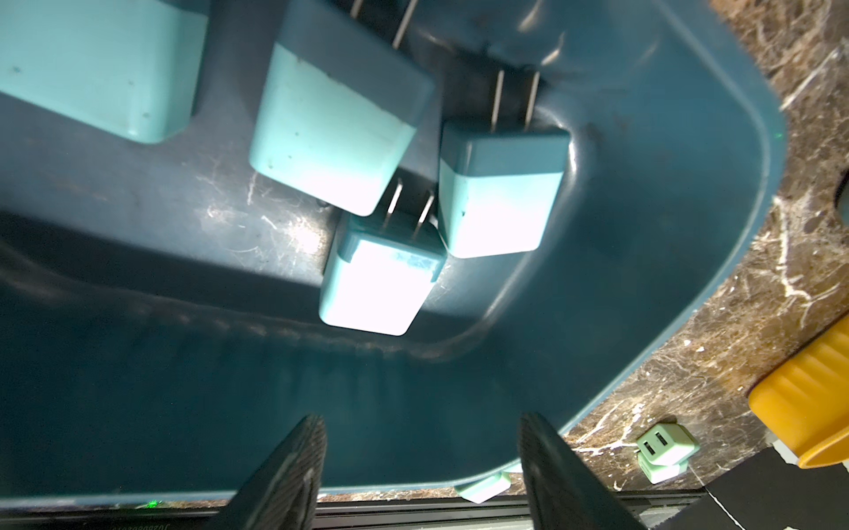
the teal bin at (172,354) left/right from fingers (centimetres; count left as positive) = 9.9
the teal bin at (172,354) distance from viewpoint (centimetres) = 11.9
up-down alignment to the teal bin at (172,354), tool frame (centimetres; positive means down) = -0.2
